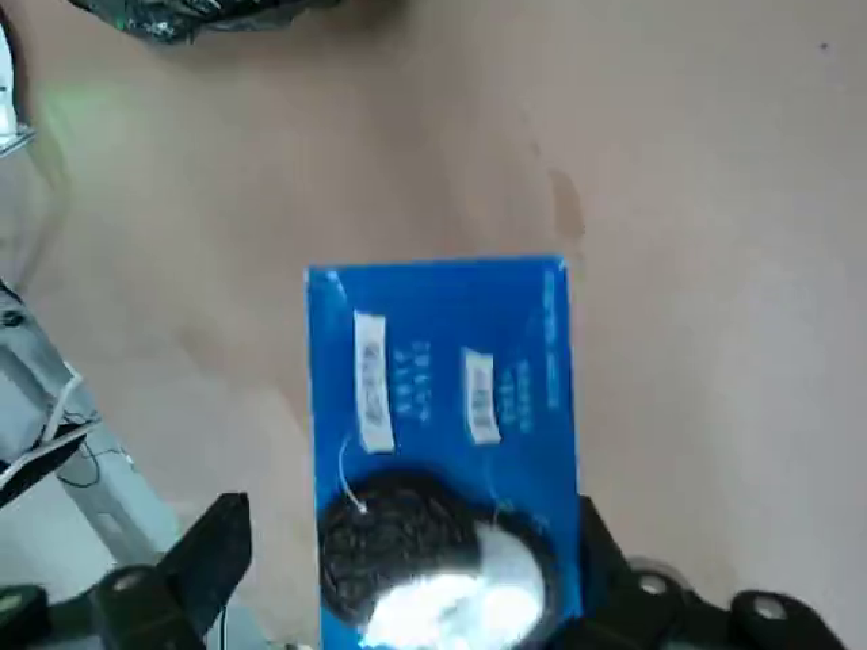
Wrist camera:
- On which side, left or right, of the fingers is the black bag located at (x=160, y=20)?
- left
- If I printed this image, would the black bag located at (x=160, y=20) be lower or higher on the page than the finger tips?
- higher
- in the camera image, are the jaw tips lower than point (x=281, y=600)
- no
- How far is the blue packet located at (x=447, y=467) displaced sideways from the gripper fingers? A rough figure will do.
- right 0.01 m
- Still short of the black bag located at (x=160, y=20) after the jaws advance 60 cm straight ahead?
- no
